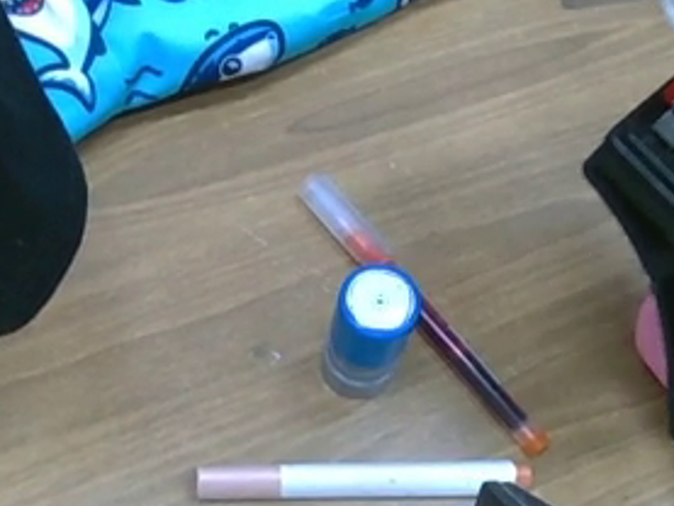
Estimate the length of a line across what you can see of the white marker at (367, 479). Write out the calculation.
Real span ≈ 12.2 cm
Endpoints: (198, 482), (531, 478)
Span in the image = √((531 − 198)² + (482 − 478)²) = 333 px
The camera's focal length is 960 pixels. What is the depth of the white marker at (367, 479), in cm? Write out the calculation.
Depth = focal length × real span ÷ span in the image = 960 × 12.2 ÷ 333 = 35.2 cm
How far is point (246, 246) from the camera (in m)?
0.39
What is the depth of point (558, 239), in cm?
39.5
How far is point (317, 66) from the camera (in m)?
0.42
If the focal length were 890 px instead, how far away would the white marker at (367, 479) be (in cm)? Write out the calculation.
Depth = focal length × real span ÷ span in the image = 890 × 12.2 ÷ 333 = 32.6 cm
